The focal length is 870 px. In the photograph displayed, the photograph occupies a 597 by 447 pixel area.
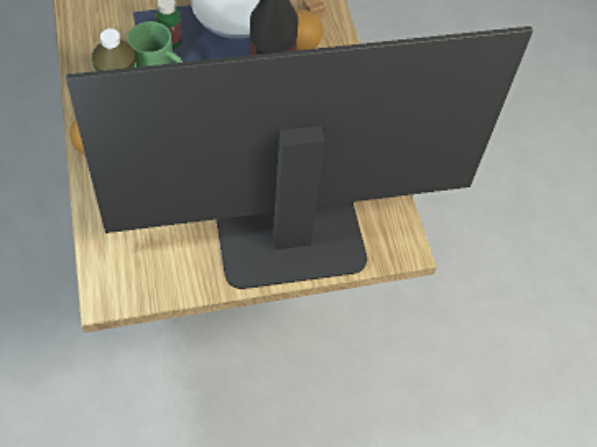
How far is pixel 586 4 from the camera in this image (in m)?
2.55

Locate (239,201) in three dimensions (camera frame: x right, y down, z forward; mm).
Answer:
(-85, -32, 1246)

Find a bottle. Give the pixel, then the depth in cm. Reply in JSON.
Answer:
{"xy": [170, 18], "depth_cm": 148.3}

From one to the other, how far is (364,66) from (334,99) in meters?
0.07

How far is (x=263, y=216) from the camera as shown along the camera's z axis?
136.5cm

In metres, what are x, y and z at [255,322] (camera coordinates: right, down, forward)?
(-0.096, 0.223, 1.961)

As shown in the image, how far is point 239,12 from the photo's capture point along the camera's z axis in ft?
5.24

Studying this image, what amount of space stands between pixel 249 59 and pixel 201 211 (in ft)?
1.05

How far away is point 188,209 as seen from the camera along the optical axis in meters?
1.24

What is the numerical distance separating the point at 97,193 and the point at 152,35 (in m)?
0.43

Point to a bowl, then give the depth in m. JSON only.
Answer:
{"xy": [227, 0], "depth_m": 1.606}

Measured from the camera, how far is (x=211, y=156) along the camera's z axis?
3.742 feet

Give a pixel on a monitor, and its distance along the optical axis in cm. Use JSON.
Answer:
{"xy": [291, 142], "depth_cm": 110.8}

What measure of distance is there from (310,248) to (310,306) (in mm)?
668

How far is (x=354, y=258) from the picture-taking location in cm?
133.5

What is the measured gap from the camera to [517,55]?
3.530 feet

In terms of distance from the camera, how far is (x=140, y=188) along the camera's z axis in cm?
117.2
